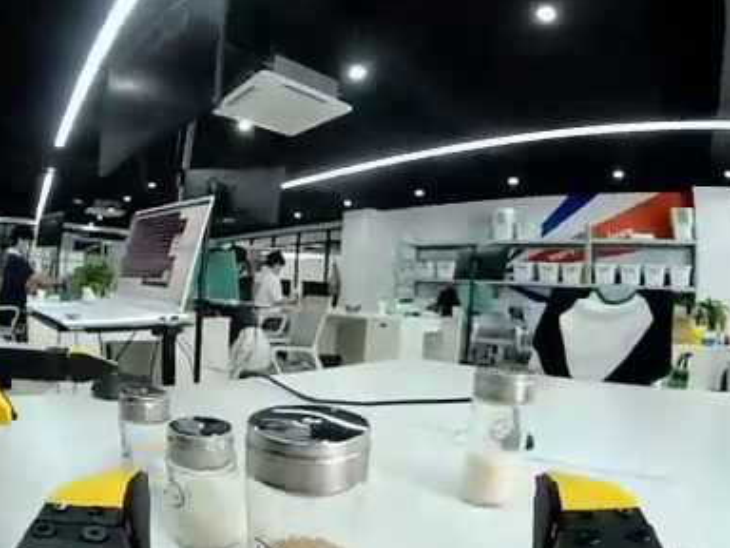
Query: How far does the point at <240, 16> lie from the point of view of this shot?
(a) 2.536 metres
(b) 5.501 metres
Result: a
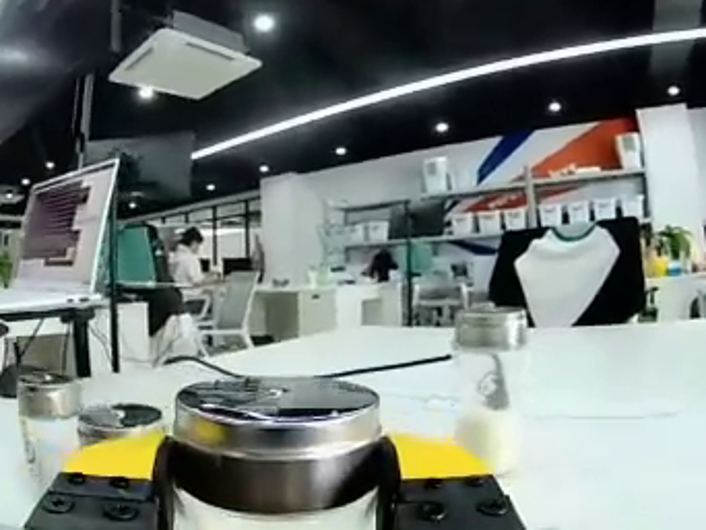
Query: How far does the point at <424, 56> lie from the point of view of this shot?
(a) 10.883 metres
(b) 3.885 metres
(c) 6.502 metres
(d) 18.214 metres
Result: b
